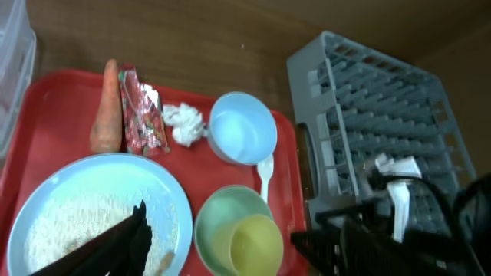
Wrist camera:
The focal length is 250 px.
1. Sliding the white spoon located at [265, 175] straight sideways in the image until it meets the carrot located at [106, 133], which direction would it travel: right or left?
Left
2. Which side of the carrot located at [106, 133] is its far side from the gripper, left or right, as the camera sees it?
Left
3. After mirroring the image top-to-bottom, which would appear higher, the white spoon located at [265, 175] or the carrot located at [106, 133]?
The white spoon
